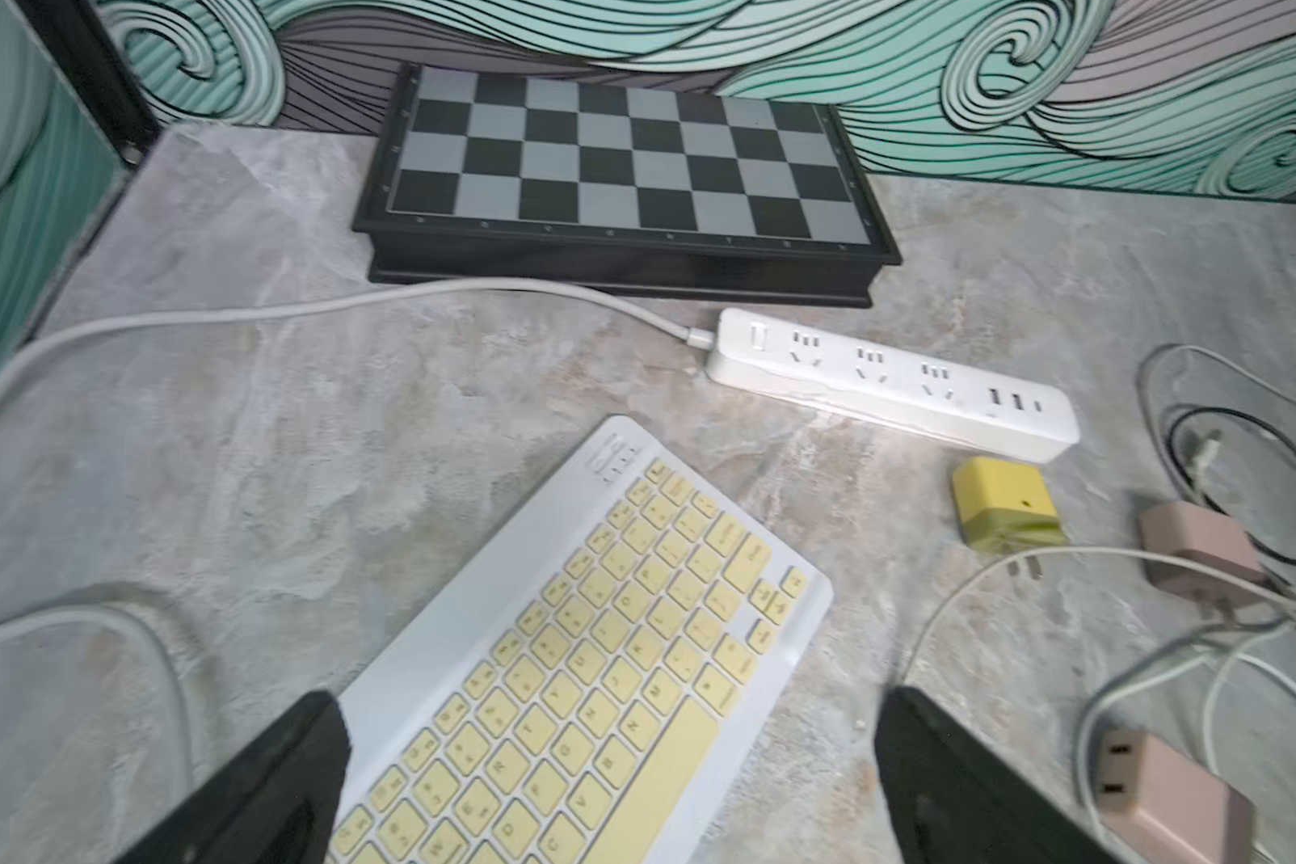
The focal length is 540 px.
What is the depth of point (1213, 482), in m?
0.35
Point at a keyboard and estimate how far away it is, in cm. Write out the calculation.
Location: (555, 718)
Edge pixels: (425, 607), (703, 831)
Size in pixels = √((703 − 425)² + (831 − 607)²) = 357 px
True size ≈ 15.3 cm
Distance = focal length × true size ÷ size in pixels = 540 × 15.3 ÷ 357 = 23.1 cm
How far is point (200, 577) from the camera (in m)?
0.26
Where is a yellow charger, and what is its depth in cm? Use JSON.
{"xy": [1007, 516], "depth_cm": 29.3}
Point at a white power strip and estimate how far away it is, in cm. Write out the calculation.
Location: (856, 378)
Edge pixels: (715, 344), (1079, 434)
Size in pixels = √((1079 − 715)² + (434 − 344)²) = 375 px
True size ≈ 22.7 cm
Distance = focal length × true size ÷ size in pixels = 540 × 22.7 ÷ 375 = 32.7 cm
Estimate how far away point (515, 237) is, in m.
0.34
